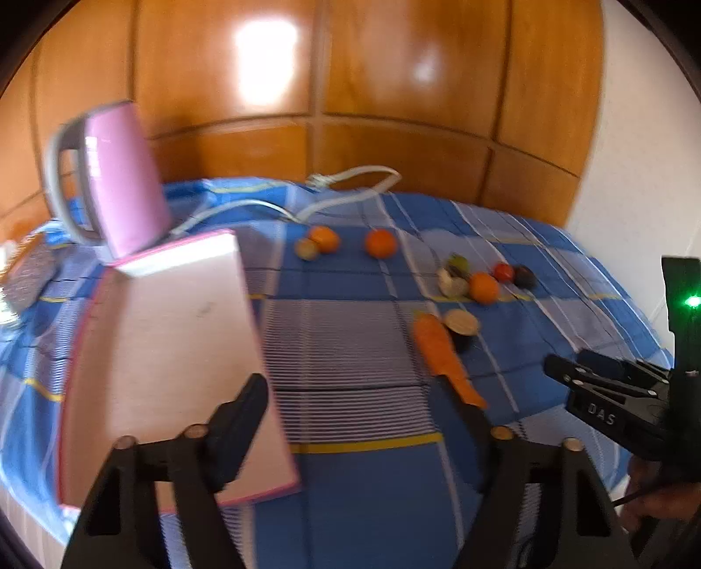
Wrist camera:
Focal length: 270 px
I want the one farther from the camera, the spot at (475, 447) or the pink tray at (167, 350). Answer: pink tray at (167, 350)
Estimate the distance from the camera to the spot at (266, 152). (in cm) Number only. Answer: 43.5
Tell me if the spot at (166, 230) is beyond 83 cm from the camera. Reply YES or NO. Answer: NO.
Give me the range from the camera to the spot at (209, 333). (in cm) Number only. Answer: 21.9
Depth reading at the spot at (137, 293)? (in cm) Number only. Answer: 24.8
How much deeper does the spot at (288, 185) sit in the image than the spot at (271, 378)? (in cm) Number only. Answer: 26.5
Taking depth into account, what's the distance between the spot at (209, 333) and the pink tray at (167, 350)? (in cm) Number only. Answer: 4.5
